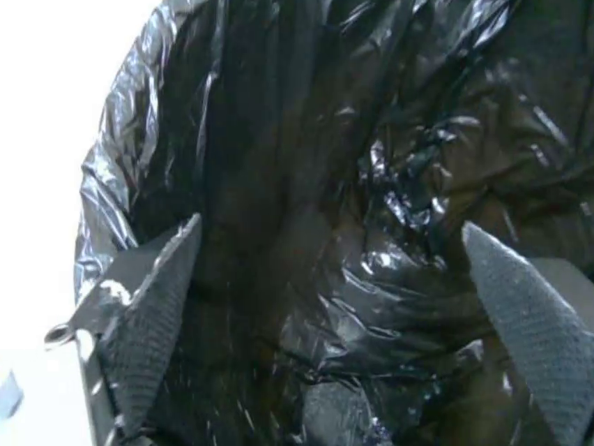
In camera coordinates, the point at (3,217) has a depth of 36.2 cm.
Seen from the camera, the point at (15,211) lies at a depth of 36.6 cm.
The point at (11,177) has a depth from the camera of 37.9 cm.
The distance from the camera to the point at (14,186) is 37.6 cm.
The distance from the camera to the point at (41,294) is 33.2 cm.
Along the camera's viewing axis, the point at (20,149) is 38.8 cm out.
